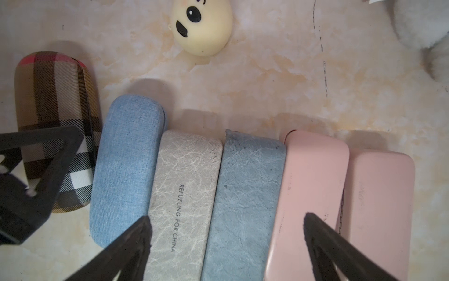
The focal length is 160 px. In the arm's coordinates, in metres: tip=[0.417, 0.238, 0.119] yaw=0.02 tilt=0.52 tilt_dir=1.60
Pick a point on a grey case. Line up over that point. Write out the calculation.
Grey case: pixel (187, 185)
Where the gripper would land: (226, 194)
Offset right in the image ≈ -0.041 m
Offset up in the image ≈ 0.008 m
Image right, in the arm's axes = (cos(yaw), sin(yaw)) = (cos(0.02), sin(0.02)) = (1.000, 0.020)
Image up, in the arm's axes = (-sin(yaw), cos(yaw)) = (-0.020, 1.000)
Move = offset right × image right + offset up × image up = -0.041 × (1.000, 0.020) + 0.008 × (-0.020, 1.000) = (-0.041, 0.007) m
Goal = tip + move = (0.417, 0.238) + (-0.041, 0.007) = (0.376, 0.245) m
Distance to move = √((-0.041)² + 0.007²) = 0.042 m
Lined up before moving (within 0.02 m)? 0.042 ≥ 0.02, so no
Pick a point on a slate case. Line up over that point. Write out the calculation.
Slate case: pixel (244, 194)
Where the gripper would land: (226, 194)
Offset right in the image ≈ 0.021 m
Offset up in the image ≈ 0.000 m
Image right, in the arm's axes = (cos(yaw), sin(yaw)) = (cos(0.02), sin(0.02)) = (1.000, 0.020)
Image up, in the arm's axes = (-sin(yaw), cos(yaw)) = (-0.020, 1.000)
Move = offset right × image right + offset up × image up = 0.021 × (1.000, 0.020) + 0.000 × (-0.020, 1.000) = (0.021, 0.000) m
Goal = tip + move = (0.417, 0.238) + (0.021, 0.000) = (0.438, 0.238) m
Distance to move = √(0.021² + 0.000²) = 0.021 m
Lined up before moving (within 0.02 m)? 0.021 ≥ 0.02, so no
